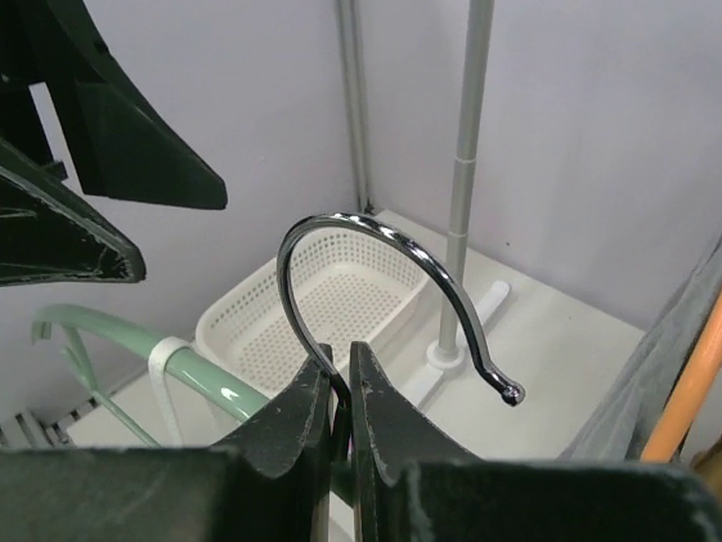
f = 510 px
Q1. Estimate the distance from the camera to the point at (694, 122). Reply in plain English.
A1. The z-distance from the camera to the point at (694, 122) is 59.5 cm.

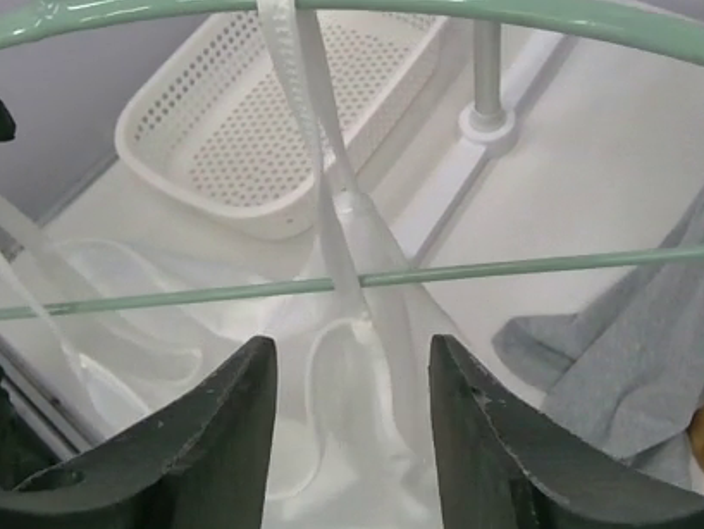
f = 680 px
Q2. Estimate the distance from the camera to the point at (166, 469). Reply in plain English.
A2. The z-distance from the camera to the point at (166, 469) is 7.7 cm.

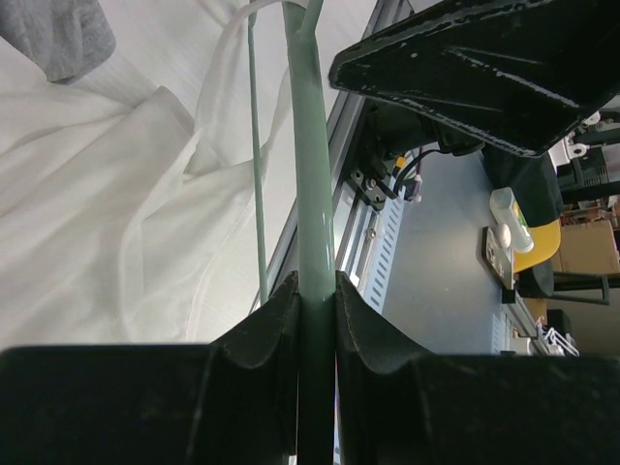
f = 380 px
Q3. Estimate the distance from the camera to the point at (303, 348). Reply in plain English.
A3. The z-distance from the camera to the point at (303, 348) is 10.5 cm.

